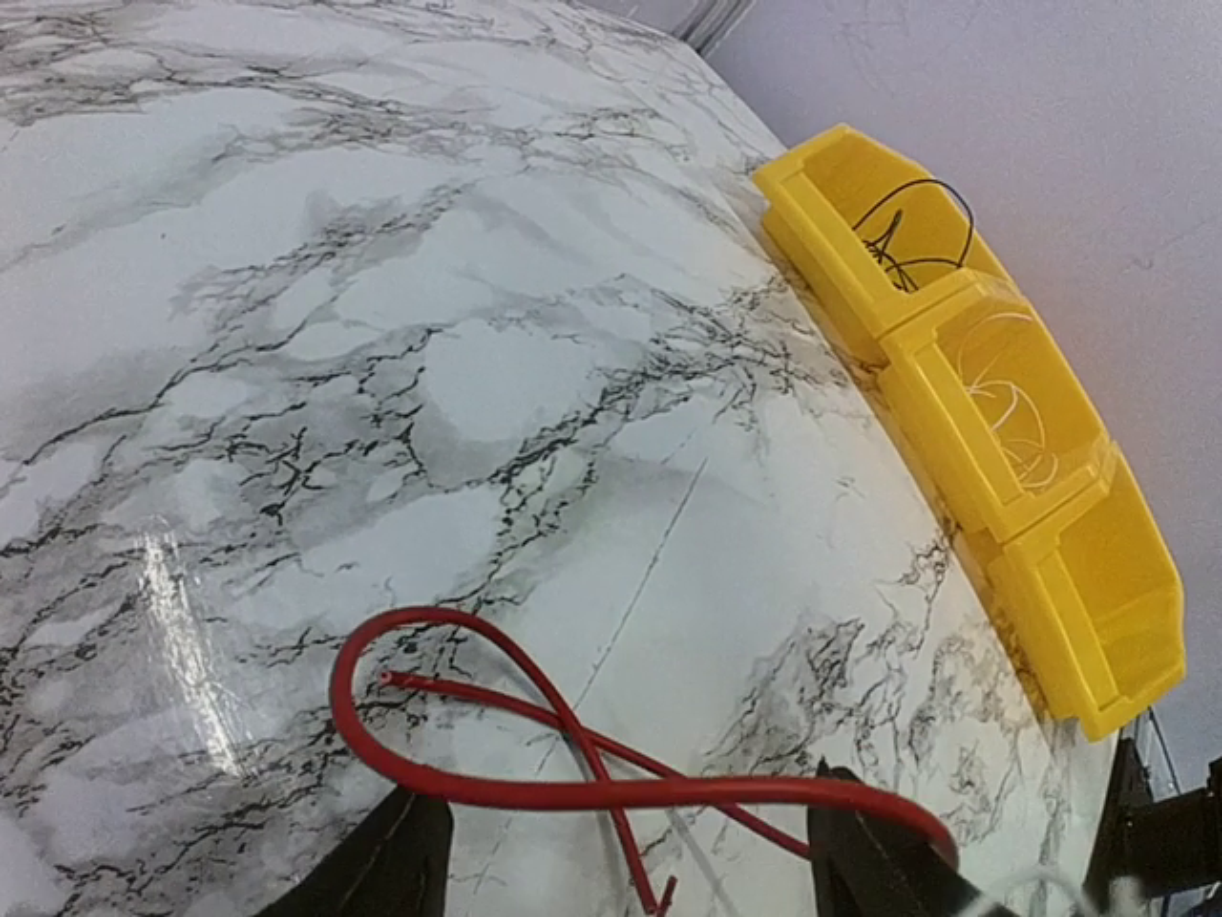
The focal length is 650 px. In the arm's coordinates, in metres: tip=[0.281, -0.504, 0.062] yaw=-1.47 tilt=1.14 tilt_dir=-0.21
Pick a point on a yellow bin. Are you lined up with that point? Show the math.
Yellow bin: pixel (825, 186)
Spot straight below the gripper: (506, 821)
Offset right in the image: about 0.152 m
Offset up in the image: about 0.339 m
Image right, in the arm's axes = (cos(yaw), sin(yaw)) = (cos(-1.47), sin(-1.47)) = (0.101, -0.995)
Image up, in the arm's axes = (-sin(yaw), cos(yaw)) = (0.995, 0.101)
Move = offset right * image right + offset up * image up = 0.152 * (0.101, -0.995) + 0.339 * (0.995, 0.101) = (0.353, -0.117) m
Target = tip + move = (0.281, -0.504) + (0.353, -0.117) = (0.634, -0.621) m
Distance to move = sqrt(0.353^2 + (-0.117)^2) = 0.372 m
Lined up (within 0.02 m)? 0.372 >= 0.02, so no
